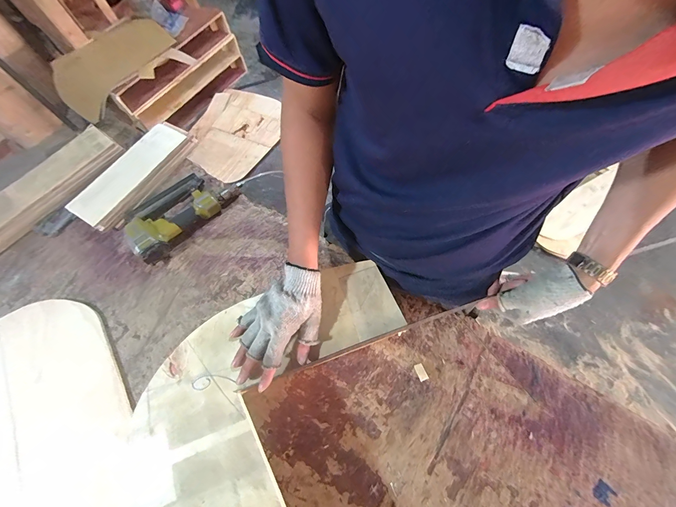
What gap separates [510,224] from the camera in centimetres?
36.7

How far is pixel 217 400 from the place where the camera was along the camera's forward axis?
17.63 inches

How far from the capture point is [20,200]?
69.3 cm

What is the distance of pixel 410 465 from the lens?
492 millimetres

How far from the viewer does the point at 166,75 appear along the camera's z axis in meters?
1.542

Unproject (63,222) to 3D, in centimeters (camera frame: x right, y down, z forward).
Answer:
(-66.9, -7.5, 72.0)

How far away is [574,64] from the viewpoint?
0.617 feet

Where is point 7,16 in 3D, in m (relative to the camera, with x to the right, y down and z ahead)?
(-1.966, -1.413, 1.757)

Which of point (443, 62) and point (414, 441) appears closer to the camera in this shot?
point (443, 62)

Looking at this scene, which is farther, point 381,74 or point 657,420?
point 657,420

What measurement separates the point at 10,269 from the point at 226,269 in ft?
1.683

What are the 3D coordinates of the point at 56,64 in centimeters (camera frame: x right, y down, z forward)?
(-137.4, -92.2, 144.3)

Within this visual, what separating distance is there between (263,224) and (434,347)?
45.7 centimetres

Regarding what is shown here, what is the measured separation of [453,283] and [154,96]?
1805 mm

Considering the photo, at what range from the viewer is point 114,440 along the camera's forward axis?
0.520 meters

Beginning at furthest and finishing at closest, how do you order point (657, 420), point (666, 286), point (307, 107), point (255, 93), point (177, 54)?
1. point (255, 93)
2. point (177, 54)
3. point (666, 286)
4. point (657, 420)
5. point (307, 107)

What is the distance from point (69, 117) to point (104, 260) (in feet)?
5.990

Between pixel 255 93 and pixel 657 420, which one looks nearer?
pixel 657 420

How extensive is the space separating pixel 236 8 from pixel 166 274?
215.6 centimetres

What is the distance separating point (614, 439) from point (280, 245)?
0.693 meters

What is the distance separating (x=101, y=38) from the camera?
1.505 m

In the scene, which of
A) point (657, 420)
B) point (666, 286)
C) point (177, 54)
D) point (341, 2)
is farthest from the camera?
point (177, 54)

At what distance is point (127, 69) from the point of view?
1.654 meters
